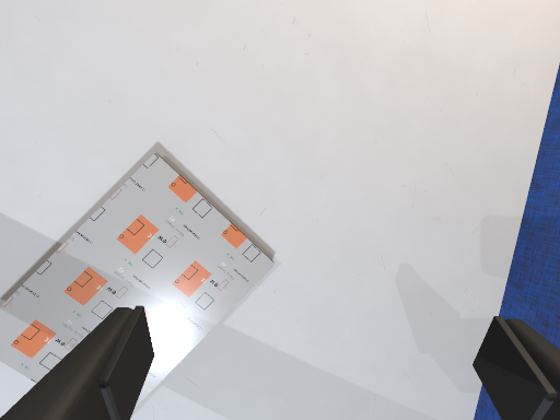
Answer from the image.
I'm checking: the book near (131,266) further than 60 centimetres from the camera? (yes/no)
Answer: No.
What's the depth of the spot at pixel (412,342) in this frame?
Answer: Around 46.3 centimetres.
Which one is closer up, the spot at pixel (378,351) or the spot at pixel (58,346)?
Answer: The spot at pixel (58,346).
For this image, determine the depth of the spot at pixel (435,165).
Answer: Around 42.3 centimetres.
How far away from the viewer does the spot at pixel (418,216) sit?
Answer: Around 43.0 centimetres.
How far is the spot at pixel (202,27) from me, looking through this camera?
Answer: Around 33.7 centimetres.
